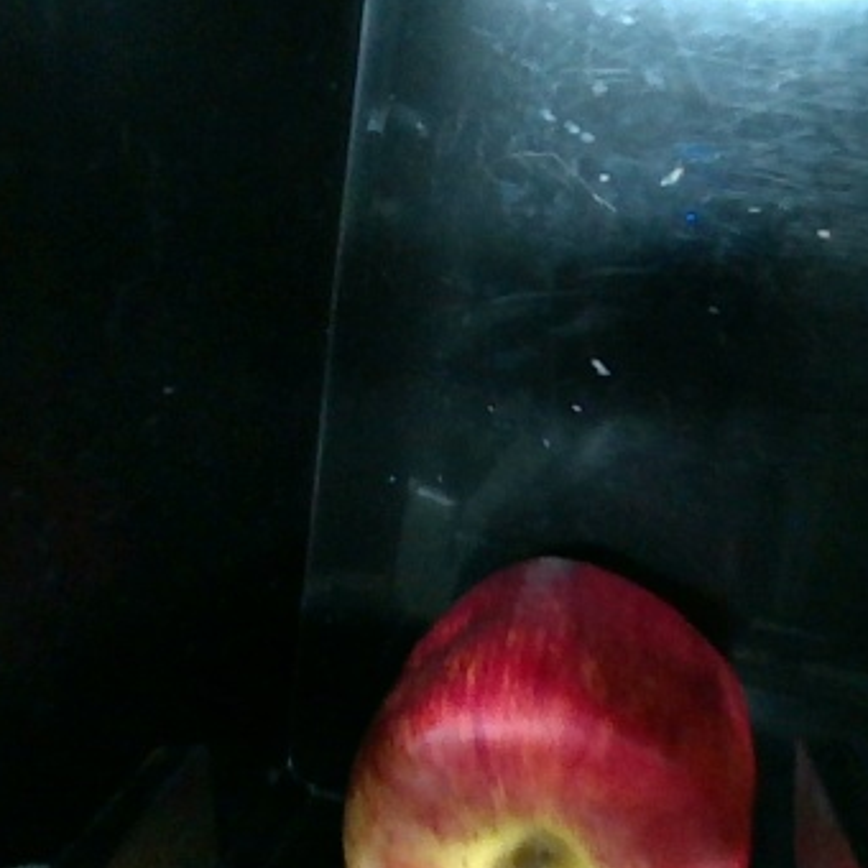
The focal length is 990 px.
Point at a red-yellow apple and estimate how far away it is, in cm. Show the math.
Position in the image: (555, 779)
Edge pixels: (353, 774), (754, 774)
Size in pixels = 754 − 353 = 401 px
Real size ≈ 6.6 cm
Depth = focal length × real size ÷ size in pixels = 990 × 6.6 ÷ 401 = 16.3 cm
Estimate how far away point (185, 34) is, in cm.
13.3
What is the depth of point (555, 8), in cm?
17.7
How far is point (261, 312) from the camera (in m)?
0.170
